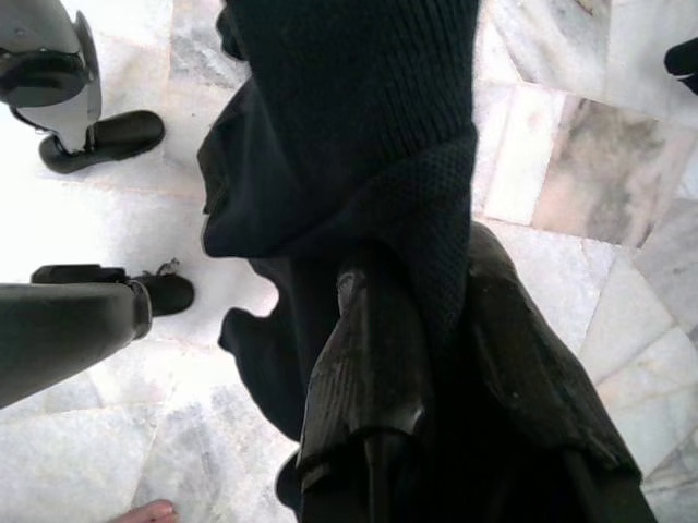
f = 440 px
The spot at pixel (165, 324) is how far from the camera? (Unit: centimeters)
73.1

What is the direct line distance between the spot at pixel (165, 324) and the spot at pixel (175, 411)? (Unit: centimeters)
14.8

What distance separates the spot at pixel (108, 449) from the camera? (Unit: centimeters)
71.6

